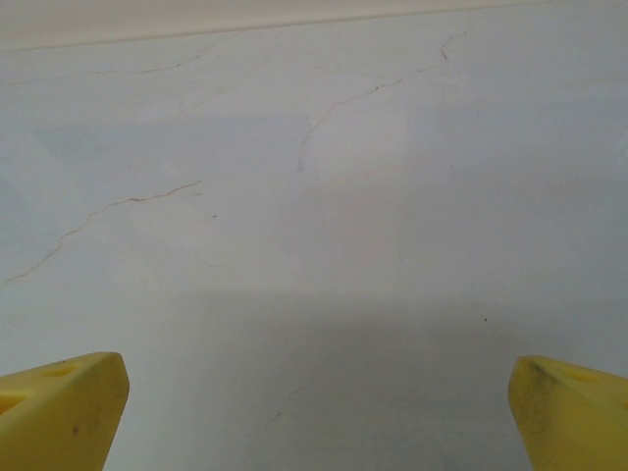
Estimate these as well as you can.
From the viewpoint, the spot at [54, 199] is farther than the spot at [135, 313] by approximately 0.06 m.
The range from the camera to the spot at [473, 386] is 0.15 m.
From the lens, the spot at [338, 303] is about 0.18 m away.
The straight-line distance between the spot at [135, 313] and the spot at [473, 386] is 0.16 m.
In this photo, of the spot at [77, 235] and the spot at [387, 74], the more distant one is the spot at [387, 74].
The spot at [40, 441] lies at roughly 0.07 m from the camera.
